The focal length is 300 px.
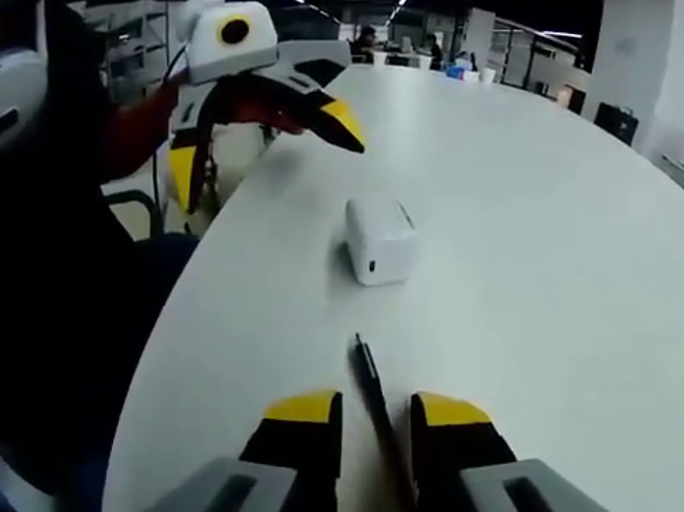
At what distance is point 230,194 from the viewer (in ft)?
3.431

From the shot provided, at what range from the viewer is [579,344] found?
0.445ft

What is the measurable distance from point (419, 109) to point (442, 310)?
515mm

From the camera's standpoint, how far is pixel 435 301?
0.549 feet

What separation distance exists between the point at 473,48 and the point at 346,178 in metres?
7.028

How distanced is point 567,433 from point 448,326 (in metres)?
0.091

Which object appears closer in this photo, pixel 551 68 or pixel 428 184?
pixel 428 184

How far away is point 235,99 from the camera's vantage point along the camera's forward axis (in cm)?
24.5

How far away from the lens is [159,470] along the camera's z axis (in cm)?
9.0

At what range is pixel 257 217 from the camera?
9.25 inches

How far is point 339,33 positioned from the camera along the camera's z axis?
16.454 ft

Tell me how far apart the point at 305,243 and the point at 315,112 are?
103mm

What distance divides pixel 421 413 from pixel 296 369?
0.065 metres

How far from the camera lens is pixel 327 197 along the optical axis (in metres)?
0.257

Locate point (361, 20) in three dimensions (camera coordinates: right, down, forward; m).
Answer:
(0.257, -5.064, 4.947)

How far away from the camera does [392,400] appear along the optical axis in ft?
0.402

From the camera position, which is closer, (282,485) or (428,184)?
(282,485)

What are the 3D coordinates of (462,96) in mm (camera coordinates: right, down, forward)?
(344, -480, 747)

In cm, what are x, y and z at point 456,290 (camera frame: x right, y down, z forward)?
(7.0, 2.1, 17.4)

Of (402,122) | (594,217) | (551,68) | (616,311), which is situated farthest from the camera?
(551,68)

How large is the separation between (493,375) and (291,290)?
0.402 ft

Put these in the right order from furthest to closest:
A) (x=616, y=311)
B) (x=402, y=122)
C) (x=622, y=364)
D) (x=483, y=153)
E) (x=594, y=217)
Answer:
1. (x=402, y=122)
2. (x=483, y=153)
3. (x=594, y=217)
4. (x=616, y=311)
5. (x=622, y=364)

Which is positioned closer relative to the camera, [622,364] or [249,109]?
[622,364]
